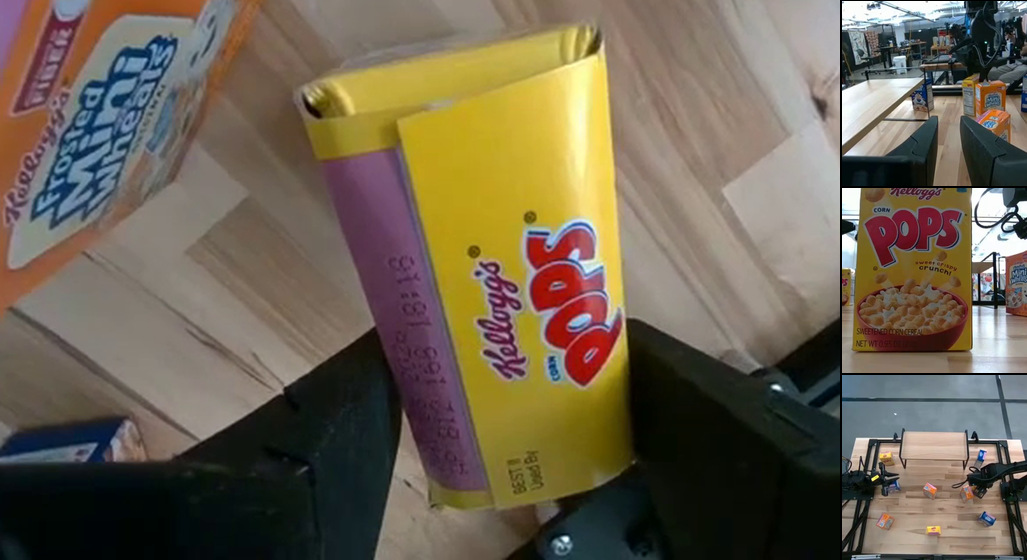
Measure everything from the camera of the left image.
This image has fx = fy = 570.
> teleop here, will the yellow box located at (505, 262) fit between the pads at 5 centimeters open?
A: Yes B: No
A
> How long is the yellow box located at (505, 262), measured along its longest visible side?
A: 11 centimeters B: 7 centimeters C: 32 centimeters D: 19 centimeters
B
